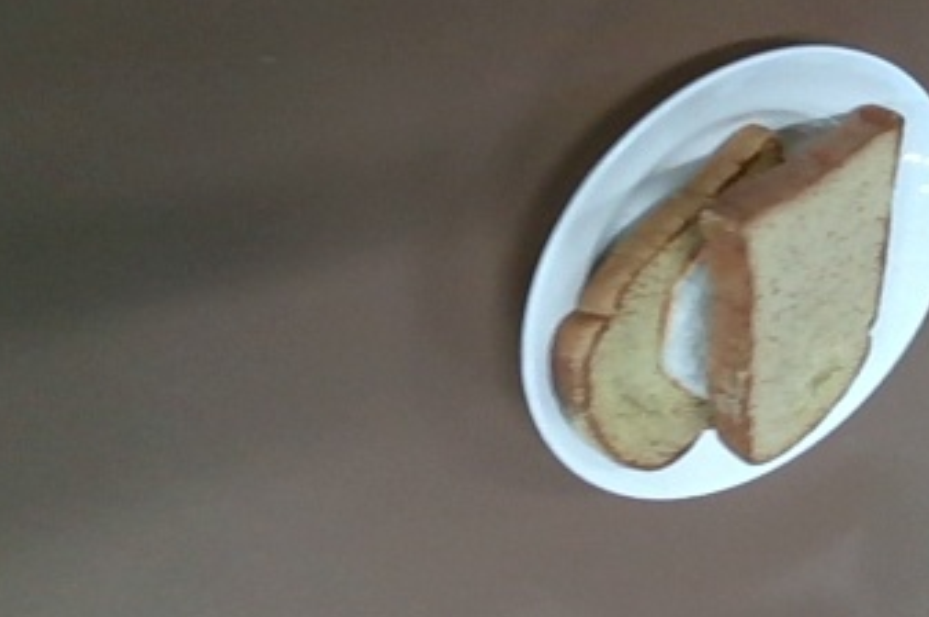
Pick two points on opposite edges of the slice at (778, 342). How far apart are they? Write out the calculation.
Physical size ≈ 14.0 cm
Edges: (761, 460), (807, 143)
Apparent size = √((807 − 761)² + (460 − 143)²) = 320 px
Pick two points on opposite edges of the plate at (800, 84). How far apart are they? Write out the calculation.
Physical size ≈ 22.1 cm
Edges: (556, 456), (922, 90)
Apparent size = √((922 − 556)² + (456 − 90)²) = 518 px
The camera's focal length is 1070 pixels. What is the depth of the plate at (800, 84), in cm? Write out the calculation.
Distance = focal length × physical size ÷ apparent size = 1070 × 22.1 ÷ 518 = 45.7 cm
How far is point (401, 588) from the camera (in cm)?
48.7
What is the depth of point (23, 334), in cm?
35.1
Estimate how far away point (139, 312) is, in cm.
36.7
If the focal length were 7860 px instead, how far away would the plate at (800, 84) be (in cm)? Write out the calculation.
Distance = focal length × physical size ÷ apparent size = 7860 × 22.1 ÷ 518 = 335.3 cm
